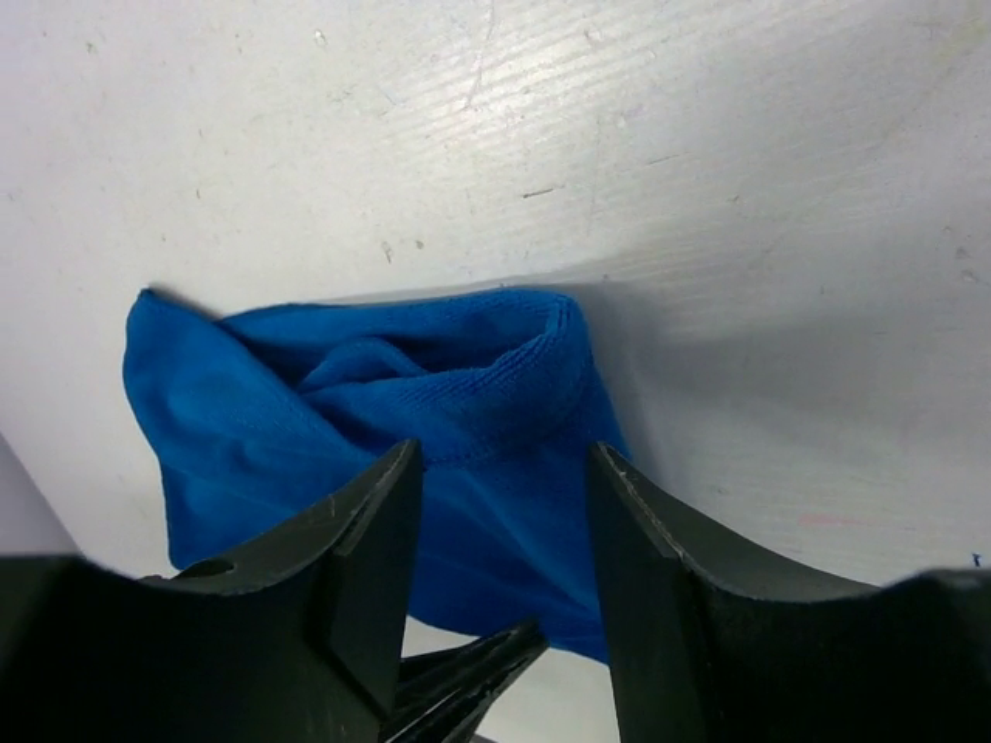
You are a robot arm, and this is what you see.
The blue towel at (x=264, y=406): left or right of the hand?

left

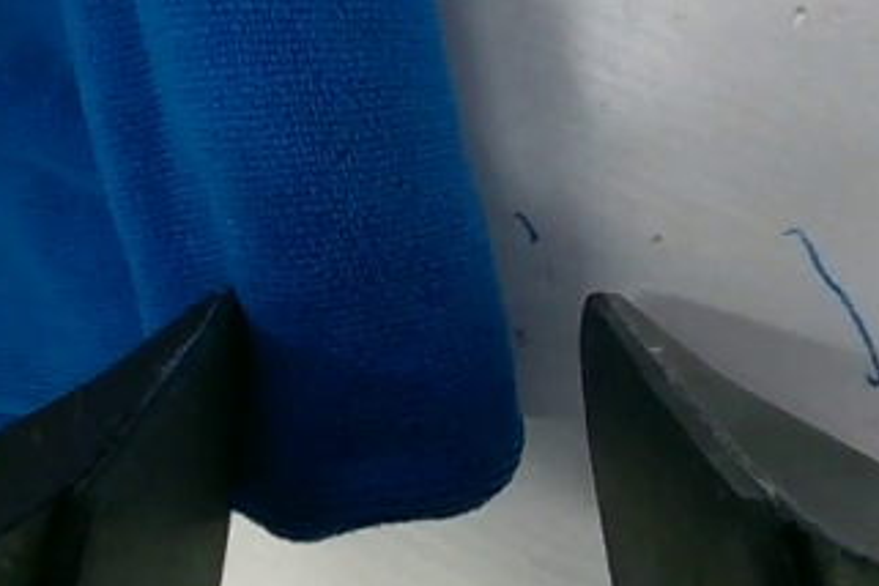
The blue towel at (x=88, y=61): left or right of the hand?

left

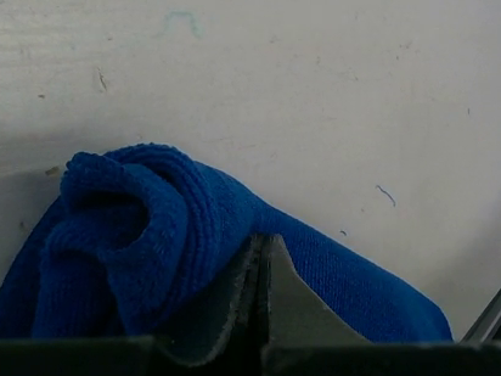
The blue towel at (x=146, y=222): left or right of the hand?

left

